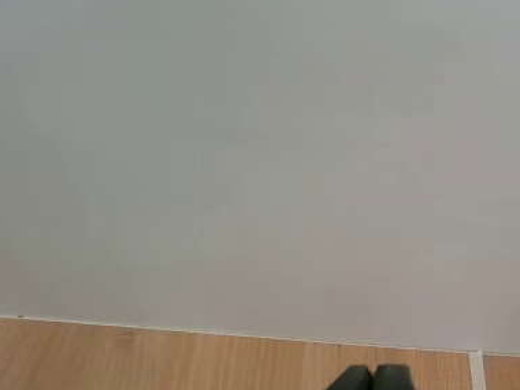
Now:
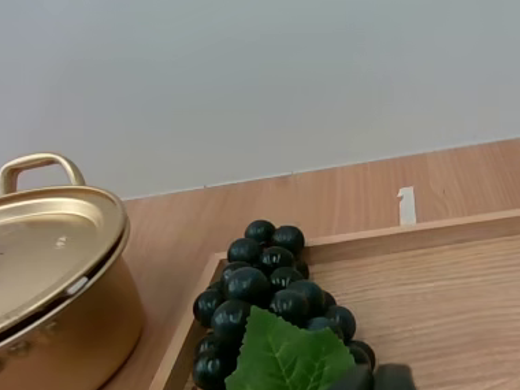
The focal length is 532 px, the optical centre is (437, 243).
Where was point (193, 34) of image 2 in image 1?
[33, 189]
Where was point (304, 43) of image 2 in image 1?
[185, 229]
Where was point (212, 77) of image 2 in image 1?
[53, 231]
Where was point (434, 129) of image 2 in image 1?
[320, 324]
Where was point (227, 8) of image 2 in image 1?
[89, 177]
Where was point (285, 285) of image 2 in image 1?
out of view
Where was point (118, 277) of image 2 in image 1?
out of view
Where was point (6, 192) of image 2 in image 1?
out of view
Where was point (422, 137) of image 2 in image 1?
[304, 327]
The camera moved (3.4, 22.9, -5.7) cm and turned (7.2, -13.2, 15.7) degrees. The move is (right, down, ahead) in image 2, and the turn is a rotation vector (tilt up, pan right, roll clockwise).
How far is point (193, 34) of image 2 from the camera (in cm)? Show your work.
Same point in image 1: (33, 189)
Lens distortion: too large to triangulate
Depth: about 41.2 cm
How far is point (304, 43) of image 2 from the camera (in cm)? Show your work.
Same point in image 1: (185, 229)
Lens distortion: small
Without the rotation = (185, 229) rotated by (-7.2, 13.2, -15.7) degrees = (333, 342)
Parallax in y = 342 - 43 = 299 px
Pixels from centre = 342 - 243 = 99 px
Depth = (focal length * move down - pixels from centre * move ahead) / parallax = (532 * 22.9 - 99 * (-5.7)) / 299 = (12182.8 - (-564.3)) / 299 = 12747.1 / 299 = 42.6 cm
